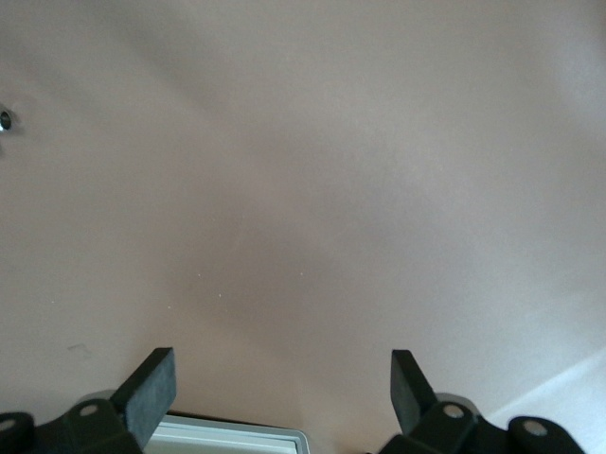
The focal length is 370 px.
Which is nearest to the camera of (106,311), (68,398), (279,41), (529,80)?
(279,41)

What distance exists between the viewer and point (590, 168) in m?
0.399

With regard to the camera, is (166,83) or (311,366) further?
(311,366)

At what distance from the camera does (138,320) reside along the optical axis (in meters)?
0.420

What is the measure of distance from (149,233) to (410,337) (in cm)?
35.4

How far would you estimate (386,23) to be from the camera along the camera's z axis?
303mm

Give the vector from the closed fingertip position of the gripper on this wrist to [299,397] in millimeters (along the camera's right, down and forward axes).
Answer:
(1, 179, 363)

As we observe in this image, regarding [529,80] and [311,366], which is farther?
[311,366]

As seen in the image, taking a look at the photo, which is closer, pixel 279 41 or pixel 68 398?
pixel 279 41

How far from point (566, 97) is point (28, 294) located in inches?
22.96

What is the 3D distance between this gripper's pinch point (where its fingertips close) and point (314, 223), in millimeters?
236

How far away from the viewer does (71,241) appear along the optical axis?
1.185 ft

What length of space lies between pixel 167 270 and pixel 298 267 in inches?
5.60

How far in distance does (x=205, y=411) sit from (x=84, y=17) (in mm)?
483

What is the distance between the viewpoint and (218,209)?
14.41 inches

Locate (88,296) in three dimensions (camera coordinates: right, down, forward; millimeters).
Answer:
(-236, 71, 395)

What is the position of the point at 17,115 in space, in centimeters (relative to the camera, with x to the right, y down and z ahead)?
(-23.8, -9.5, 30.0)

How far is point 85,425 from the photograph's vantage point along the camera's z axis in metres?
0.097

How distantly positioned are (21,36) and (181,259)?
226mm

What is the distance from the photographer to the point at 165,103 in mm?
311

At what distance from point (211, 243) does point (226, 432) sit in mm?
303

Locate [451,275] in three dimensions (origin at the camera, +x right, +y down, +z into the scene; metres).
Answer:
(0.178, 0.055, 0.450)

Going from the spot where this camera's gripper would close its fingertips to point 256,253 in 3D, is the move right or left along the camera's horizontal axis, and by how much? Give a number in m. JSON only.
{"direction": "left", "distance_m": 0.044}

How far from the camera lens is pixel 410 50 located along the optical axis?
0.316m

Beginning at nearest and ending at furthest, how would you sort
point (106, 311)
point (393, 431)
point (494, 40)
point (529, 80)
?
point (494, 40), point (529, 80), point (106, 311), point (393, 431)

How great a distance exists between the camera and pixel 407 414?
12.8 cm

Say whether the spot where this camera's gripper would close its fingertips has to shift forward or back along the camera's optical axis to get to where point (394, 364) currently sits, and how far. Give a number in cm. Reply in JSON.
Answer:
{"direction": "back", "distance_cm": 1.9}
